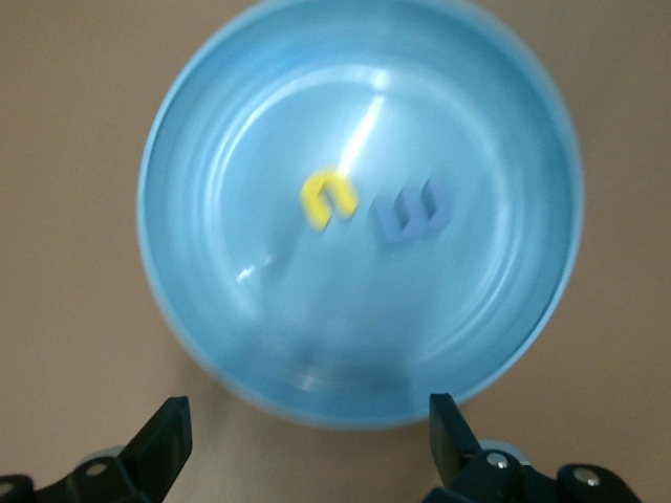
plate pixel	(x=199, y=157)
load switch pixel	no load switch in view
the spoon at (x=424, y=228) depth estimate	spoon not found
